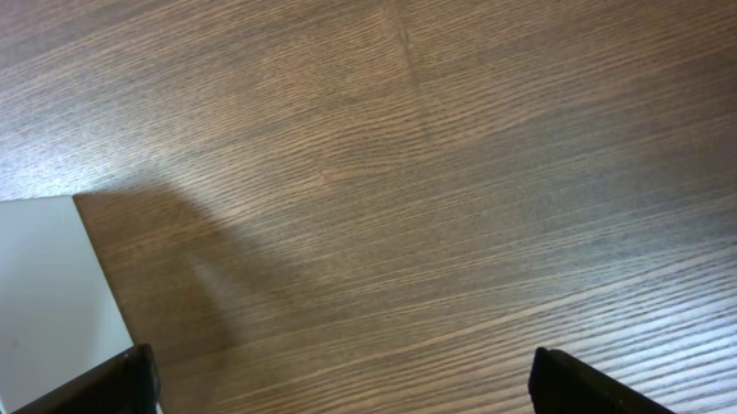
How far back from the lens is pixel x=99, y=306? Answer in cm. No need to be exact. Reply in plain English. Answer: Seen from the camera, pixel x=99, y=306 lies at a depth of 27 cm.
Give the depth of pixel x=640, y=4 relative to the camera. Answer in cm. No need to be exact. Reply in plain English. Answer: Measured from the camera, pixel x=640, y=4 is 26 cm away.
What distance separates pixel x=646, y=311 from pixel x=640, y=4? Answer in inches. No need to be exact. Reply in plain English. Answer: The Euclidean distance from pixel x=646, y=311 to pixel x=640, y=4 measures 8 in.
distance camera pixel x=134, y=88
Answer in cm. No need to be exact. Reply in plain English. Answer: Pixel x=134, y=88 lies at roughly 28 cm from the camera.
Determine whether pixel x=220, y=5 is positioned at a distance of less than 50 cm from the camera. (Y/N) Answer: Y
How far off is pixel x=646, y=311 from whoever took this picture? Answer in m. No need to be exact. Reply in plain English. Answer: The distance between the lens and pixel x=646, y=311 is 0.28 m.
